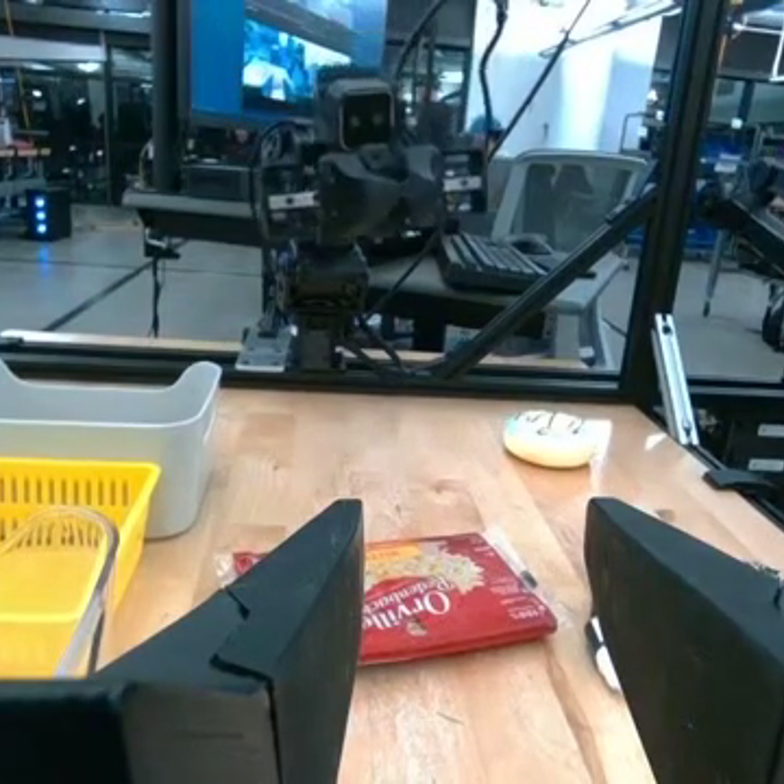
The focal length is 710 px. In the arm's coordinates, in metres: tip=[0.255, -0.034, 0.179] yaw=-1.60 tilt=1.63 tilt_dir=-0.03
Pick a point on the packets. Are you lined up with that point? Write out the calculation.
Packets: pixel (423, 599)
Going straight down, the gripper lands: below the image
Error right in the image ≈ 0.011 m
Error up in the image ≈ 0.229 m
Image right, in the arm's axes = (cos(yaw), sin(yaw)) = (cos(-1.60), sin(-1.60)) = (-0.029, -1.000)
Image up, in the arm's axes = (-sin(yaw), cos(yaw)) = (1.000, -0.029)
Move = error right * image right + error up * image up = 0.011 * (-0.029, -1.000) + 0.229 * (1.000, -0.029) = (0.229, -0.018) m
New position = tip + move = (0.255, -0.034) + (0.229, -0.018) = (0.484, -0.052) m
Distance to move = sqrt(0.229^2 + (-0.018)^2) = 0.230 m
Lined up (within 0.02 m)? 0.230 >= 0.02, so no
